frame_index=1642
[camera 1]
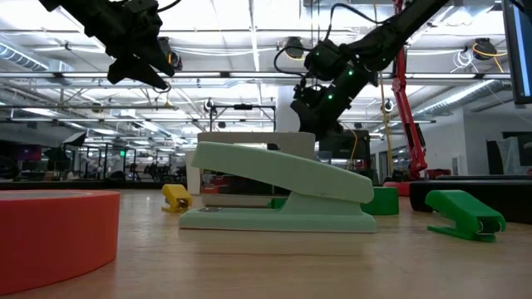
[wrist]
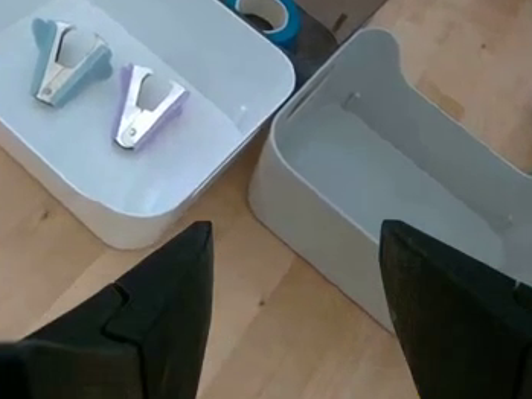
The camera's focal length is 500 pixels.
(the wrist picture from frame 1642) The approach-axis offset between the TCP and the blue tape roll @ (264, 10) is 31.1 cm.
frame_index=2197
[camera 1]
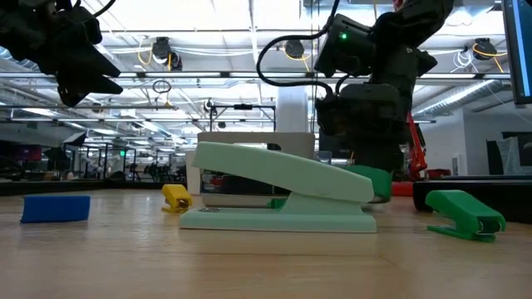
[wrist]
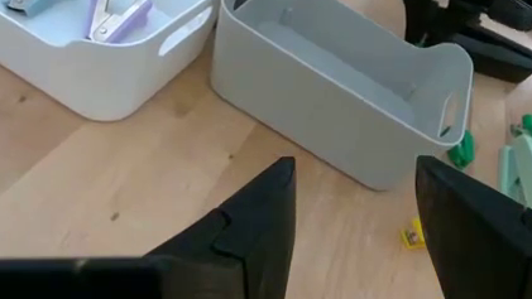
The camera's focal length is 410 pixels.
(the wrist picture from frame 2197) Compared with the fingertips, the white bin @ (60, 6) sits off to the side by 20.9 cm to the left.
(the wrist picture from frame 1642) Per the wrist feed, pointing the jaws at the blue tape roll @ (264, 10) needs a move up.
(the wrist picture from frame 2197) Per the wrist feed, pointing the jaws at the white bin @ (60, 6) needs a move up.
